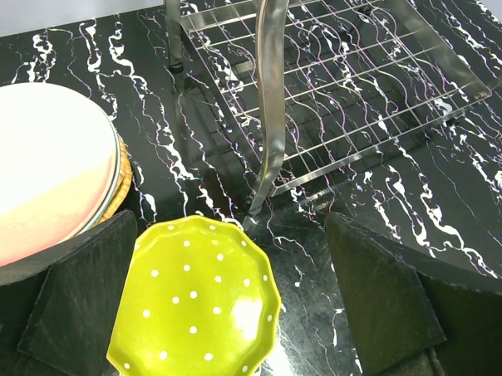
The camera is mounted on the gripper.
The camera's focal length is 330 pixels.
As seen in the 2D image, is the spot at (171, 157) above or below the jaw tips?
above

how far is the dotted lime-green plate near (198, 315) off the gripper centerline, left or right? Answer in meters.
left by 0.042 m

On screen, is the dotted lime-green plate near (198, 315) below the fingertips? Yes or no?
yes

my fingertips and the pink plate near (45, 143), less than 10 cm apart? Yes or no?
no

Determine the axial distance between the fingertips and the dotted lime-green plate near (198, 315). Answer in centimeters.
3.5 cm

